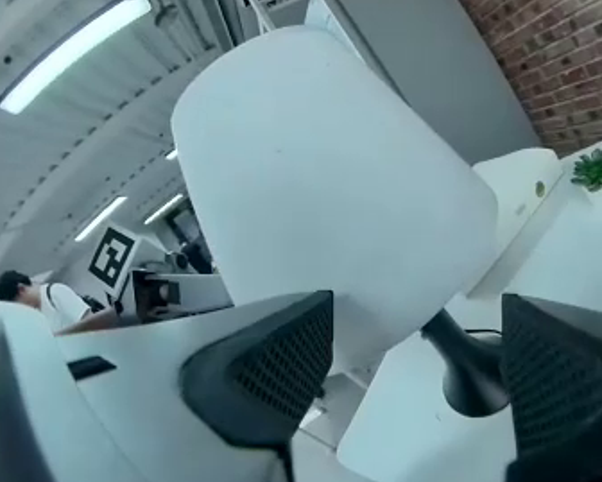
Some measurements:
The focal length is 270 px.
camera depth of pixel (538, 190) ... 33.9 centimeters.
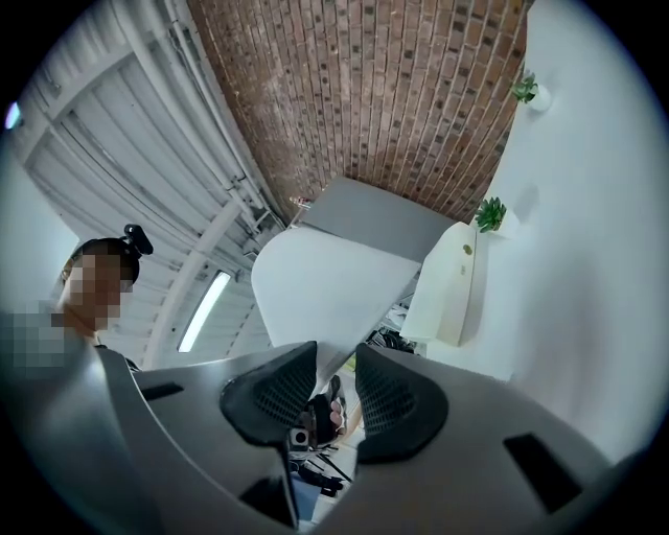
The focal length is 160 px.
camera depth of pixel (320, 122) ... 82.6 centimeters.
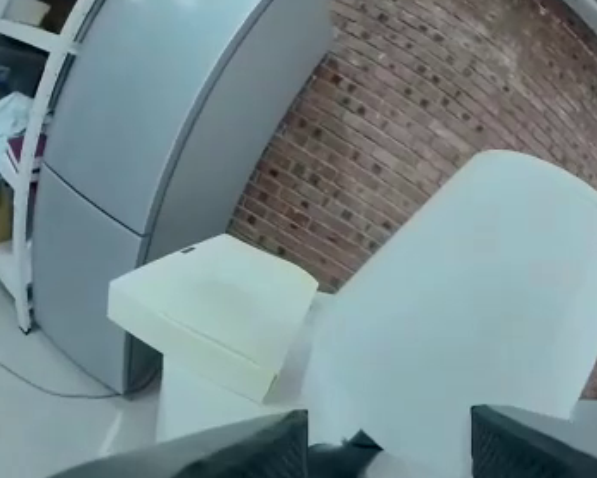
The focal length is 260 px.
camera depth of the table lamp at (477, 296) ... 9.9 centimeters.
